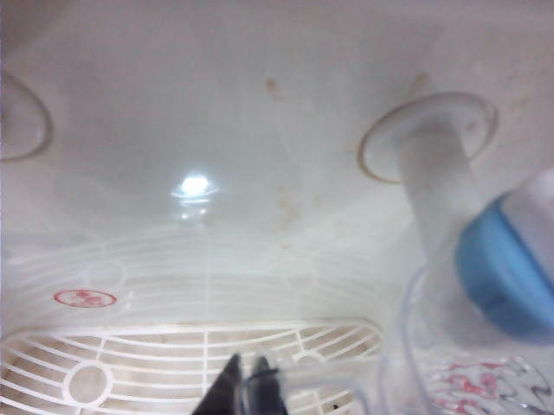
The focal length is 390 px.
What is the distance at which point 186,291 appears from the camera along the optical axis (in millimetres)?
185

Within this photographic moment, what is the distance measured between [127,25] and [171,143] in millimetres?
31

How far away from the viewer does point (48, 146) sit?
91 millimetres

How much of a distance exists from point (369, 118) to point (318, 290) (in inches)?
4.91

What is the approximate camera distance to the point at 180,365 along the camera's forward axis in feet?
0.74

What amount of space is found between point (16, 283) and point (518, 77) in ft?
0.61

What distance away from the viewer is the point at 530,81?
8.7 cm

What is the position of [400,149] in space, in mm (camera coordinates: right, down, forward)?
(30, -16, 102)

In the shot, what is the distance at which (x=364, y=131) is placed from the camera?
0.315 ft

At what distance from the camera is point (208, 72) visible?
7.7cm

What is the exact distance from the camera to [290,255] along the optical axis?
15.9 centimetres

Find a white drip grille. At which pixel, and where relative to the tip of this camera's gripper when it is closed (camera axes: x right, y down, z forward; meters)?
[131, 373], offset (-0.076, 0.053, 0.125)

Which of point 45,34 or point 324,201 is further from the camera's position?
point 324,201

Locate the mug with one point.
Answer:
(433, 347)

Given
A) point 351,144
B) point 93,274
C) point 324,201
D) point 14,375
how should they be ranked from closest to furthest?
1. point 351,144
2. point 324,201
3. point 93,274
4. point 14,375

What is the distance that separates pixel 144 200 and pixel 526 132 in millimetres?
105

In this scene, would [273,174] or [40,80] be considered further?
[273,174]

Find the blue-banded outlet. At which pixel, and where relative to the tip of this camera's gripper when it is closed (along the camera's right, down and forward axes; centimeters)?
(502, 269), offset (4.3, -2.9, -3.4)

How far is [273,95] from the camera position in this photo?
8.3 cm

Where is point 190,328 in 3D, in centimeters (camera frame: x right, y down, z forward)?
(-5.5, 7.1, 23.4)
